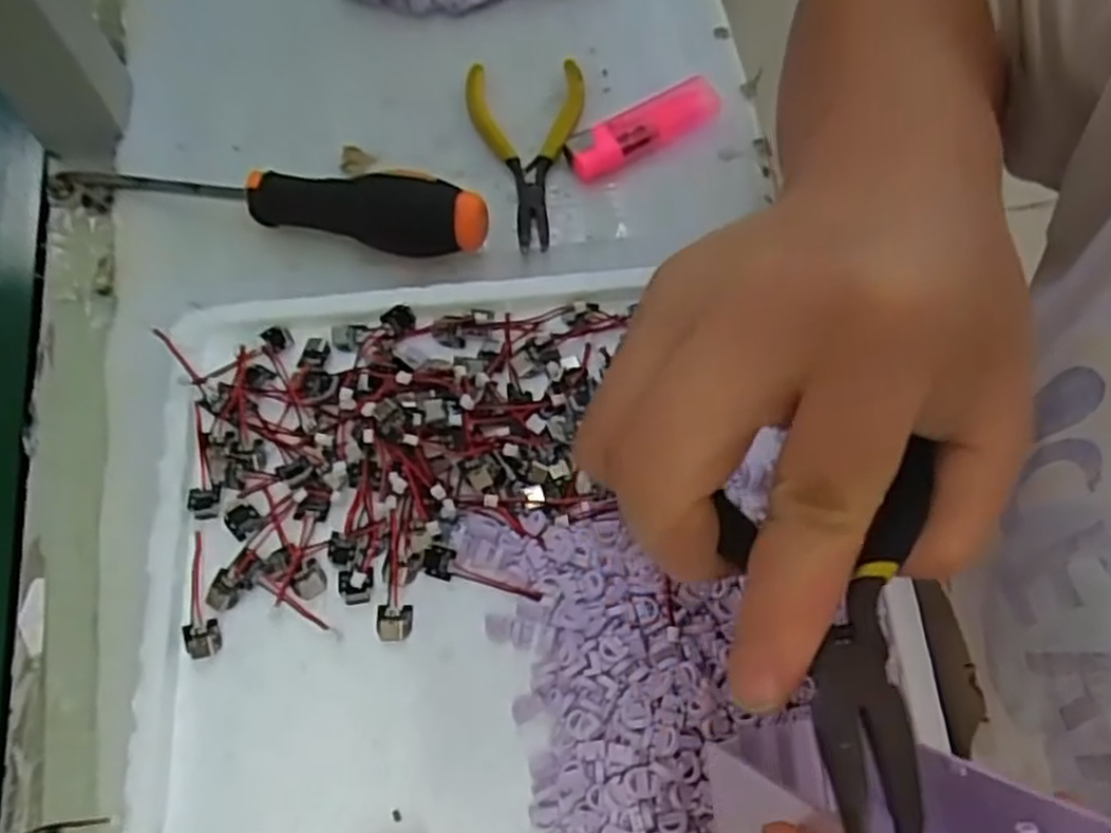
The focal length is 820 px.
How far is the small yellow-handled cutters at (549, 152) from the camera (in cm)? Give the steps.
Opposite edges: (477, 63), (545, 251)
True size across the view: about 9.3 cm
Size in pixels = sqrt((545 - 477)^2 + (251 - 63)^2) = 200 px
Depth = focal length * true size / size in pixels = 820 * 9.3 / 200 = 38.1 cm
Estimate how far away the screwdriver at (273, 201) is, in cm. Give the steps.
Opposite edges: (63, 171), (448, 256)
True size across the view: about 17.0 cm
Size in pixels = sqrt((448 - 63)^2 + (256 - 171)^2) = 394 px
Depth = focal length * true size / size in pixels = 820 * 17.0 / 394 = 35.4 cm
